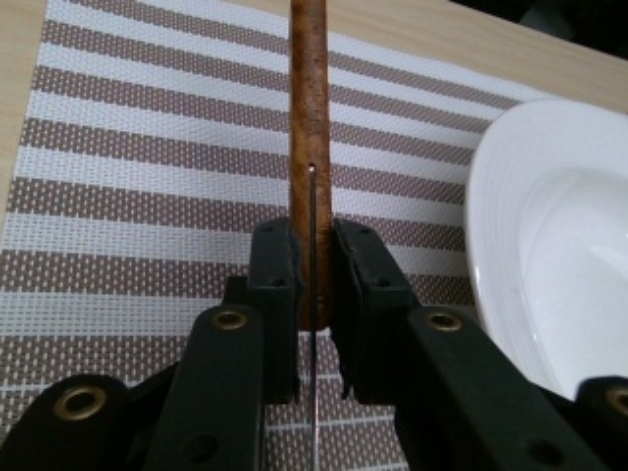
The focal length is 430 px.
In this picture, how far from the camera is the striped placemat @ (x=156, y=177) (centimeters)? Around 13.3 centimeters
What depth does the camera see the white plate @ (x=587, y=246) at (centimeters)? Around 19.6 centimeters
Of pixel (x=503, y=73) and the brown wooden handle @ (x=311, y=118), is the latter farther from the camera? No
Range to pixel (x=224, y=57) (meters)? Around 0.171 meters
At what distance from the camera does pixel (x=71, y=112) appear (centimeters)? Around 13.0 centimeters
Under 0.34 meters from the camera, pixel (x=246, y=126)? Yes
